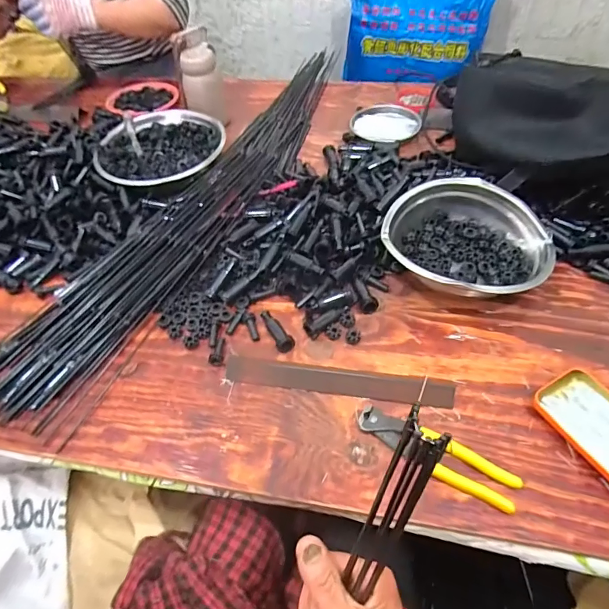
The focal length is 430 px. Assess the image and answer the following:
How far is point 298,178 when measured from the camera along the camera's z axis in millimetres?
708

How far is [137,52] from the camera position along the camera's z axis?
124.5 cm

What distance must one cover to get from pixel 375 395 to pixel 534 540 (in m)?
0.200

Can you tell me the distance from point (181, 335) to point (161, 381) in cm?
6.8

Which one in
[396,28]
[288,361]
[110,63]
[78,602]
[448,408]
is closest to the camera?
[448,408]

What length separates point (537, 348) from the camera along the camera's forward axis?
525mm

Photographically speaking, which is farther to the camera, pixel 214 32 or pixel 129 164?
pixel 214 32

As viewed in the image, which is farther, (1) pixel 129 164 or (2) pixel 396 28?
(2) pixel 396 28

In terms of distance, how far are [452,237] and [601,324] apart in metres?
0.217

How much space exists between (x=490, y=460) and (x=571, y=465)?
3.09 inches

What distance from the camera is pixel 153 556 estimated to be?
574 millimetres

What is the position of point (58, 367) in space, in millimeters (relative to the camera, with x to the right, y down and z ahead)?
(-304, 78, 528)

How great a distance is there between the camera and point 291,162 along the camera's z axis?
799mm

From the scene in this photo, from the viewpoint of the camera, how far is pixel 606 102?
559 mm

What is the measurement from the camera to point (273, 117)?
0.906 m

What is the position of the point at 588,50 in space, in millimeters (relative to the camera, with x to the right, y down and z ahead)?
(1077, -965, 1627)

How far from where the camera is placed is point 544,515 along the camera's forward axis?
0.413 m

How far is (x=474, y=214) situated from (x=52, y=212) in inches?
26.08

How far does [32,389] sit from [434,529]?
480 millimetres

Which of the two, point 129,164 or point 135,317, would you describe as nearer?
point 135,317

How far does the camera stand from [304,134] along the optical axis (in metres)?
0.881

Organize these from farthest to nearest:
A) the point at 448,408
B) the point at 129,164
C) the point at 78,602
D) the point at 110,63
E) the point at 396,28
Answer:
the point at 396,28
the point at 110,63
the point at 78,602
the point at 129,164
the point at 448,408

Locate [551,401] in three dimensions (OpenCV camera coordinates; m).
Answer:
(0.276, 0.108, 0.480)
